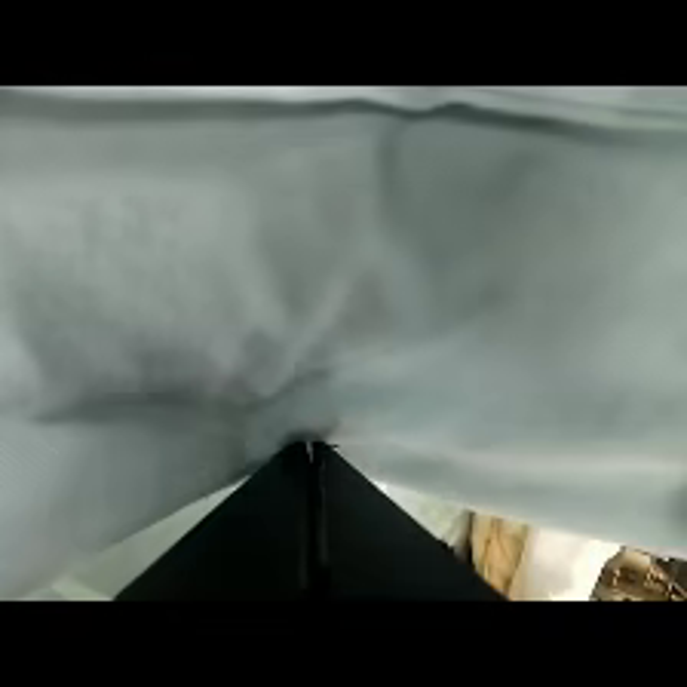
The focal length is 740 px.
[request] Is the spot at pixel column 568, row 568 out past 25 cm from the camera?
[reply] yes
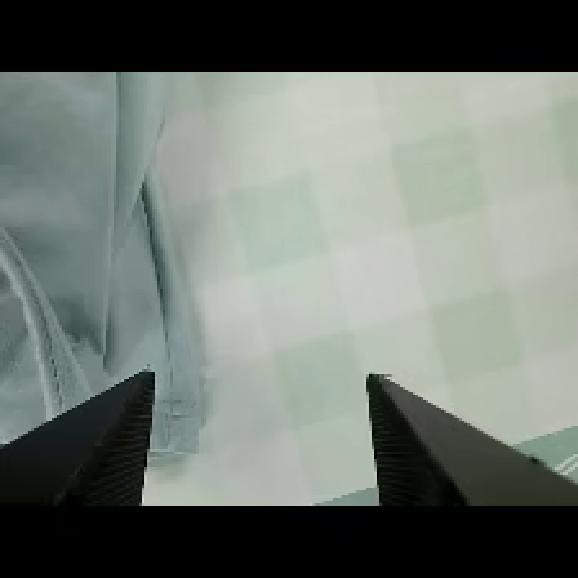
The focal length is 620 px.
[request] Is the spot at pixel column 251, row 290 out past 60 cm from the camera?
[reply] no
